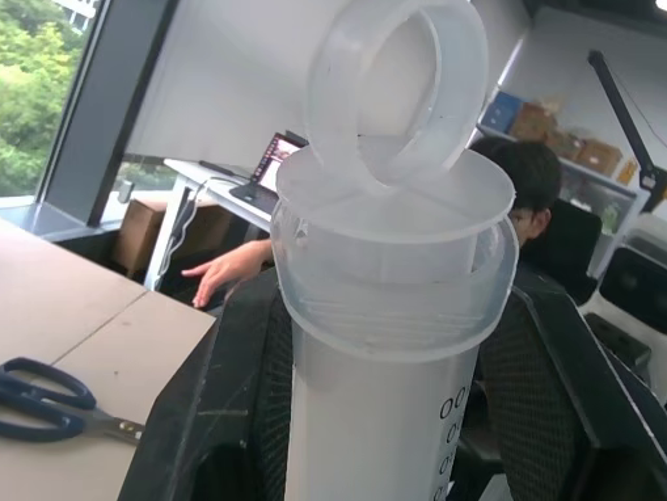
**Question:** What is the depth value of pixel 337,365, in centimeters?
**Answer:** 8.3 cm

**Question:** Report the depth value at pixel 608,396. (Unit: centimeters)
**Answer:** 6.2 cm

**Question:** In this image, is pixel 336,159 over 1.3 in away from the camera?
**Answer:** yes

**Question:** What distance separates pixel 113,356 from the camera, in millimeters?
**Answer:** 461 mm

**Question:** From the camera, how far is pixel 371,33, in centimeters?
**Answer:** 6.5 cm

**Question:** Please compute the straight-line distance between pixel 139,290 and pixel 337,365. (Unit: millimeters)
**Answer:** 578 mm

